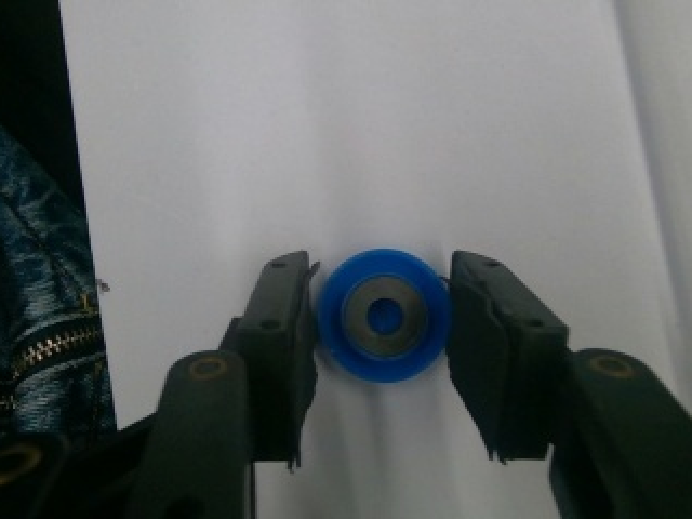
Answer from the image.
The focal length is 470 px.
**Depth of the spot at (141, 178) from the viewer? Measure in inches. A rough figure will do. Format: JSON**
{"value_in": 4}

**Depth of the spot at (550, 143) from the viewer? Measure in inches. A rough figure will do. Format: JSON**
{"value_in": 4}

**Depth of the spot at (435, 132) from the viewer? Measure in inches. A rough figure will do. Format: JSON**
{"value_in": 4}

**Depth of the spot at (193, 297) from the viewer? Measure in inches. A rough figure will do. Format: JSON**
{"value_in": 4}

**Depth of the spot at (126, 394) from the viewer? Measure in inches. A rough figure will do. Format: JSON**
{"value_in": 4}

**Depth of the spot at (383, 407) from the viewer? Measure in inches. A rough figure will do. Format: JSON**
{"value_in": 4}

